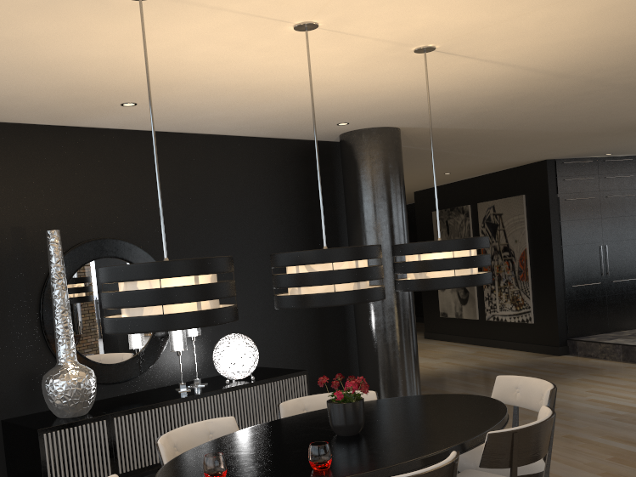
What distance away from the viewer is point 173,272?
2.74 m

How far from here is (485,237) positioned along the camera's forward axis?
409 centimetres

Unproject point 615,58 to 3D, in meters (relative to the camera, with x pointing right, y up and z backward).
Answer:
(1.89, 1.13, -4.97)

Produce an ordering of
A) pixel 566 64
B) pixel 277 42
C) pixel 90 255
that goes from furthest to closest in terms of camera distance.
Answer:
pixel 90 255 → pixel 566 64 → pixel 277 42

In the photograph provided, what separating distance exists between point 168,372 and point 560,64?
3.53 meters

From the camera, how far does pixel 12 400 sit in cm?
486

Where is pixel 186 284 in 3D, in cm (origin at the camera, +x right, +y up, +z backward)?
(-50, -17, -283)

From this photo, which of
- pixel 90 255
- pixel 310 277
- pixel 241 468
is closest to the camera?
pixel 241 468

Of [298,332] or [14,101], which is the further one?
[298,332]

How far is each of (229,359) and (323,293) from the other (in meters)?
2.36

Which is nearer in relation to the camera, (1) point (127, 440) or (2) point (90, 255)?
(1) point (127, 440)

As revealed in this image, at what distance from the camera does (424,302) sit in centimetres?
1393

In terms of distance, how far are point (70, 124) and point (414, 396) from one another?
304 cm

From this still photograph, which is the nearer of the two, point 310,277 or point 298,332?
point 310,277

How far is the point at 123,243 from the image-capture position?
5.52 metres

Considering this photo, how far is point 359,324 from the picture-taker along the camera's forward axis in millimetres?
6754

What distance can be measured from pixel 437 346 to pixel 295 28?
9.72m

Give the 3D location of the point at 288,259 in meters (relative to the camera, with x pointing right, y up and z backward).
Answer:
(-0.14, -0.10, -3.42)

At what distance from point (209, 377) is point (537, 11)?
3.66 metres

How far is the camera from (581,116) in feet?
23.5

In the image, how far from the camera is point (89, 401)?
471 cm

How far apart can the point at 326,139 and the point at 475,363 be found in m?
4.84

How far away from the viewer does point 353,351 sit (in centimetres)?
716
